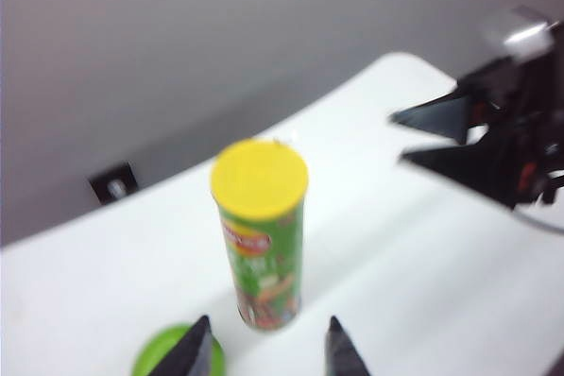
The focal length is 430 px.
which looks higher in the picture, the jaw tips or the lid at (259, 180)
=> the lid at (259, 180)
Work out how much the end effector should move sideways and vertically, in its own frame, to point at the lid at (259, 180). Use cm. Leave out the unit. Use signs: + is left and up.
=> 3.0, -8.5
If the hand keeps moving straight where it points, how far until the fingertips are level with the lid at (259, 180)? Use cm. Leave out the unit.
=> 20.1
